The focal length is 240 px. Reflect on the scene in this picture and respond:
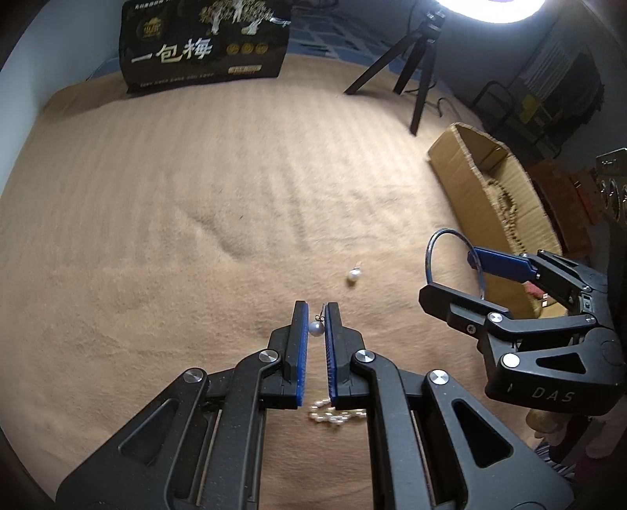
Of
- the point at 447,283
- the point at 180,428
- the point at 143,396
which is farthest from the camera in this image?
the point at 447,283

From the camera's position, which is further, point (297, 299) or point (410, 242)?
point (410, 242)

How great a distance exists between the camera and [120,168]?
0.172 m

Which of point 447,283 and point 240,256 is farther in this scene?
point 447,283

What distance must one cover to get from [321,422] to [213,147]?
0.252 metres

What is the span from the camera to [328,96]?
296mm

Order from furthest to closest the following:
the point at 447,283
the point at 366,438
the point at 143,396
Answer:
the point at 447,283 > the point at 366,438 > the point at 143,396

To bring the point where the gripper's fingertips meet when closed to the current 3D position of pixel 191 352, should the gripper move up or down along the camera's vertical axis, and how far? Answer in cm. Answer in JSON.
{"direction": "down", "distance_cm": 3.4}

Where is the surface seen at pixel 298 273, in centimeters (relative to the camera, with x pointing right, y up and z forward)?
(-1.1, -1.9, 17.6)

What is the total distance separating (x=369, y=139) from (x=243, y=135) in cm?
15.0

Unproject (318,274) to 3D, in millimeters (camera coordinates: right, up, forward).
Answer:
(3, -20, 179)

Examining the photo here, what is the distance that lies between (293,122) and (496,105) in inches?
86.58

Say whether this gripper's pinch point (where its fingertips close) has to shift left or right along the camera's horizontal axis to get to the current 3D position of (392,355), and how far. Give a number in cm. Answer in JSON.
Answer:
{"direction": "right", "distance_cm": 6.0}

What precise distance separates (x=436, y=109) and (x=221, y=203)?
17.91 inches

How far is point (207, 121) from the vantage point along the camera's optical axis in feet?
0.726

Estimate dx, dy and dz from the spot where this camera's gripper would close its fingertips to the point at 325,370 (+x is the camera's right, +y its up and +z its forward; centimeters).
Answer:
(0.8, -5.0, 2.0)

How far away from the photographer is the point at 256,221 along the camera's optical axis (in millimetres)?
185

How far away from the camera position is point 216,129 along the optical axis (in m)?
0.219

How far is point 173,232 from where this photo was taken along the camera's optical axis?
164 millimetres

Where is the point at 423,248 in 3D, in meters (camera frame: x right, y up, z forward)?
(0.105, -0.001, 0.215)

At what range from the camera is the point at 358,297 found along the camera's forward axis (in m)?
0.179

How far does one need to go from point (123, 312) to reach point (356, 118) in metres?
0.331

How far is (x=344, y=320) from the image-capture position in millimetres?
168

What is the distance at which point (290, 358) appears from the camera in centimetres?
7.7

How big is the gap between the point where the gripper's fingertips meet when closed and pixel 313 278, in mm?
48

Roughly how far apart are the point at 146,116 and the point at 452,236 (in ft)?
1.262
